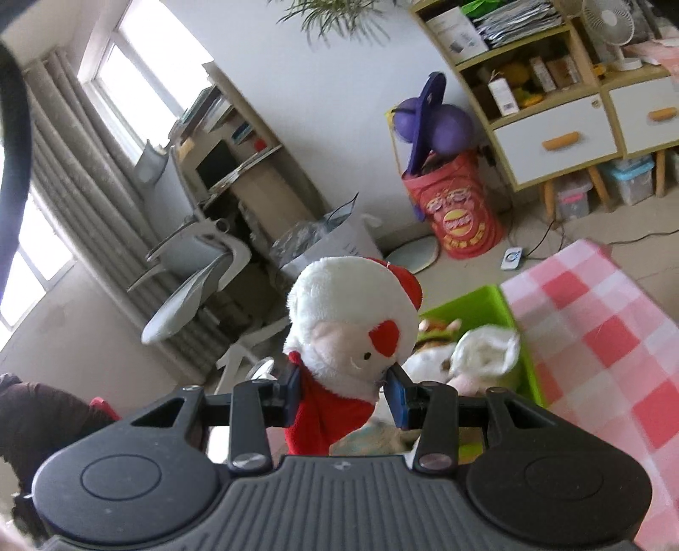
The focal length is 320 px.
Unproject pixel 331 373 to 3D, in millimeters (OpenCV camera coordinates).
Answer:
(-4, 30, 120)

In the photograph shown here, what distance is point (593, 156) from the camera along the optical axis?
61.4cm

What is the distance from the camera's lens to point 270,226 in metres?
1.279

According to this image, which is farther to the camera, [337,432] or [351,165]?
[351,165]

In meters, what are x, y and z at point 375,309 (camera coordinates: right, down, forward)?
(0.013, 0.005, 0.119)

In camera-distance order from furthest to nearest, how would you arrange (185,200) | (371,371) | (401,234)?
(401,234), (185,200), (371,371)

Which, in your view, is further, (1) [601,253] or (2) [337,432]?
(1) [601,253]

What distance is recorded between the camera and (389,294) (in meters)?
0.122

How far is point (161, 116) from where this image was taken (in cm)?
146.4

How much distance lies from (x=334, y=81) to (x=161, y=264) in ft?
3.827

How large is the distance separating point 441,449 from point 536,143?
0.918 meters

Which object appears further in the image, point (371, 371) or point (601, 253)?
point (601, 253)

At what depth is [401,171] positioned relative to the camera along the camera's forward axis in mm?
1058

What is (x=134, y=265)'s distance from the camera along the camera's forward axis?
138.6 cm

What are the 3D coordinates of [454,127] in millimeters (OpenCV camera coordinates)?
(325, -481, 780)

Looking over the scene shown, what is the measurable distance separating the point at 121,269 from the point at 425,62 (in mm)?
1635

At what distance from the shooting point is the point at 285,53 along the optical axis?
947mm

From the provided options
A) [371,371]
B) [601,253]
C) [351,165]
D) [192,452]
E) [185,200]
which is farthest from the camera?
[351,165]

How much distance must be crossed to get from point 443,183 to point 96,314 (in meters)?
1.796

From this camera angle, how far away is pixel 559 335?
0.304 m

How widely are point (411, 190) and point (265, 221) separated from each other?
0.608 metres

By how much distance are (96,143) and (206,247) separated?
1.199 m

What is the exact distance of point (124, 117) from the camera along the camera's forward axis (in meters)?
1.484
